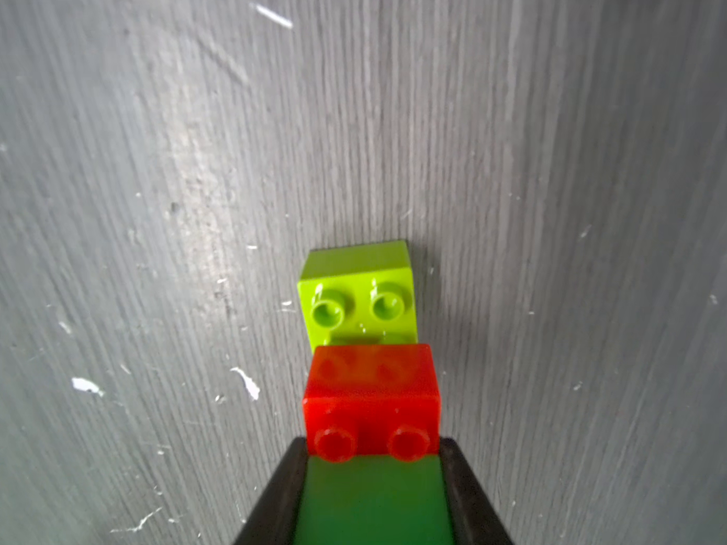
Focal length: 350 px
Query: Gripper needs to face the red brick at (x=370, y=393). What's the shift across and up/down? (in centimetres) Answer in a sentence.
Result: The gripper is lined up with the red brick at (x=370, y=393) once it moves 0.4 centimetres left and 2.7 centimetres up.
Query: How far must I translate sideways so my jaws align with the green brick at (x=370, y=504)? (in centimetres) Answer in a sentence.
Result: In the left-right direction, the green brick at (x=370, y=504) is displaced from the claw by 0.3 centimetres left.
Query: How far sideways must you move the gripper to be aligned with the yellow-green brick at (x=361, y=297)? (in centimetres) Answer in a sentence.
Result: To be in line with the yellow-green brick at (x=361, y=297), the fingertips should slide 0.7 centimetres left.
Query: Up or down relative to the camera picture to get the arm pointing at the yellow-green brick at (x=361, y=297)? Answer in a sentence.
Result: Seen from the hand camera, aiming at the yellow-green brick at (x=361, y=297) calls for a shift up.
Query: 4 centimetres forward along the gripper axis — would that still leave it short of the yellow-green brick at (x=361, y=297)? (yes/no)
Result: no
